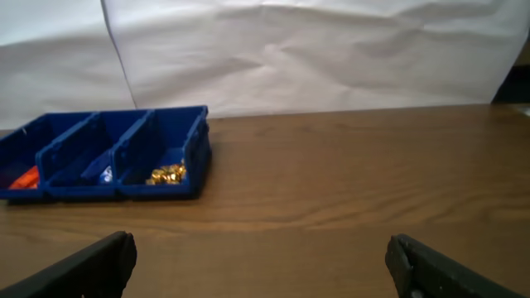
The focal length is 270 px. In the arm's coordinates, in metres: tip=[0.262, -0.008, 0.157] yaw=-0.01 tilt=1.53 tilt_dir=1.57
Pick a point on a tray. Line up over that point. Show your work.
Tray: at (197, 153)
Spot straight below the gripper: below the image
Gap right in the image ≈ -0.112 m
Gap up in the image ≈ 0.269 m
Image right, in the arm's axes = (cos(yaw), sin(yaw)) = (cos(-0.01), sin(-0.01)) = (1.000, -0.010)
Image up, in the arm's axes = (-sin(yaw), cos(yaw)) = (0.010, 1.000)
Move = gap right × image right + gap up × image up = -0.112 × (1.000, -0.010) + 0.269 × (0.010, 1.000) = (-0.109, 0.270) m
Target = tip + move = (0.262, -0.008) + (-0.109, 0.270) = (0.153, 0.262) m
Length of the move = √((-0.109)² + 0.270²) = 0.291 m
Lined up before the move (within 0.02 m)? 0.291 ≥ 0.02, so no
